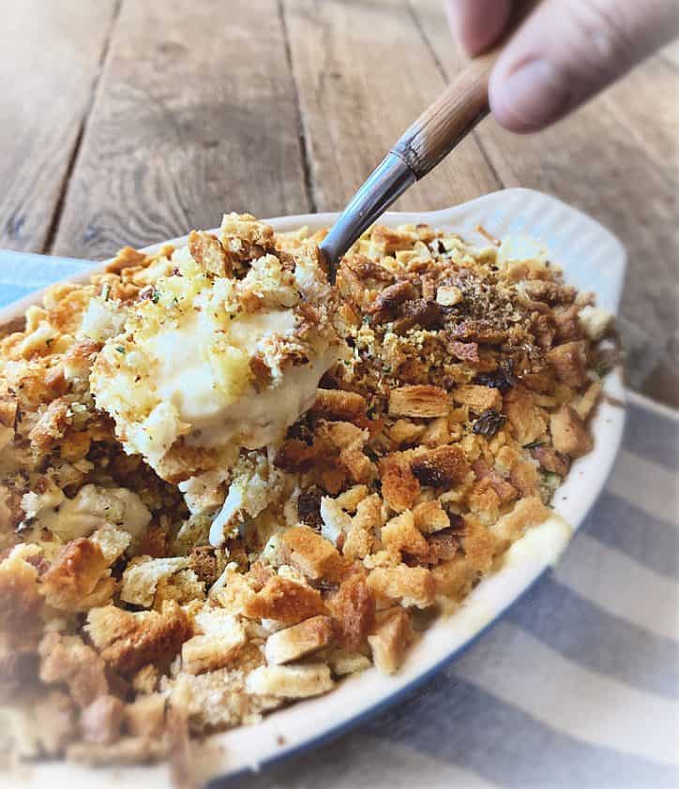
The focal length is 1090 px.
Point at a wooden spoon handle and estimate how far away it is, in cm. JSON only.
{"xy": [447, 117], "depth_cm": 29.4}
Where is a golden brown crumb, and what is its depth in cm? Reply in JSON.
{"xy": [390, 640], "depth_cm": 26.8}
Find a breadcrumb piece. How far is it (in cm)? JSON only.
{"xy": [138, 635], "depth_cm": 26.6}
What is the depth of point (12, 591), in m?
0.263
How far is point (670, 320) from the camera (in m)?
0.339
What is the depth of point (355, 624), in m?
0.271
